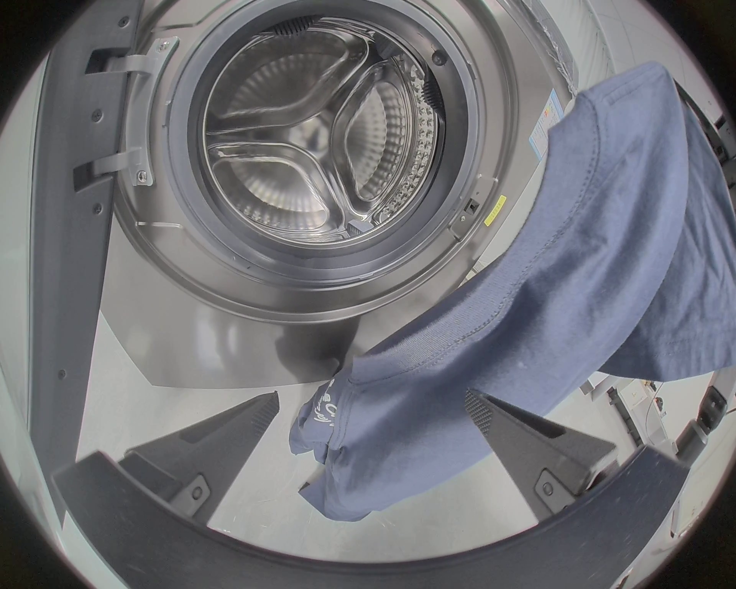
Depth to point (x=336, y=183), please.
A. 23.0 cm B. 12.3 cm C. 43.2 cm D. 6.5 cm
C
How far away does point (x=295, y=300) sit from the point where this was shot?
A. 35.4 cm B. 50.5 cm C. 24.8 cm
C
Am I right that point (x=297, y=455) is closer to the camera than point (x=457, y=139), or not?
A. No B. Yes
A
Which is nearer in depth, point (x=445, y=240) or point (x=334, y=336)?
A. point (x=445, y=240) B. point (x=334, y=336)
A
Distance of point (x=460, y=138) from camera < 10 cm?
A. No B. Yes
A
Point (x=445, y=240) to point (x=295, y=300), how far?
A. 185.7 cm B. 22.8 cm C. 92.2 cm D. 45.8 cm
B
